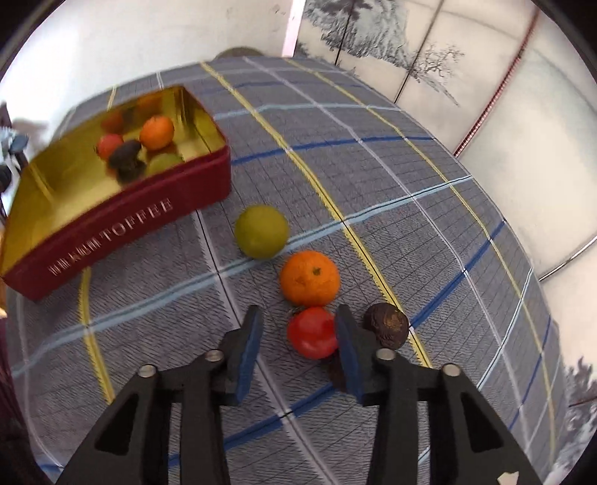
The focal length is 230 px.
Prompt: Depth to the surface at (375, 321), please. Answer in centimetres. Roughly is fine. Spell it out.
Response: Fourteen centimetres.

Prompt: The bench at (429, 209) vs the red fruit at (312, 332): how much deeper into the scene is the first? Answer in centimetres. Roughly is fine. Spell it out.
Response: Twelve centimetres.

Prompt: Which one is less deep in the scene, the surface at (371, 375) or the surface at (388, 99)?
Response: The surface at (371, 375).

Prompt: Who's farther from the camera here, the surface at (325, 164) or the surface at (197, 193)?
Response: The surface at (325, 164).

Prompt: What is the Euclidean distance between the surface at (106, 281) and the bench at (429, 209)? Answer in centimetres. Roughly is fine. Spell it out.
Response: Thirty-two centimetres.

Prompt: How much distance separates the camera from the surface at (106, 281)? Answer in centimetres. Roughly is fine. Spell it out.
Response: Thirteen centimetres.

Prompt: For this image, determine the depth of the surface at (400, 260). Answer in centimetres. Roughly is fine. Spell it out.
Response: Nineteen centimetres.

Prompt: What's the length of the vector from the surface at (371, 375) to the red fruit at (312, 332)? Answer in centimetres. Roughly is fine. Spell it out.
Response: Five centimetres.

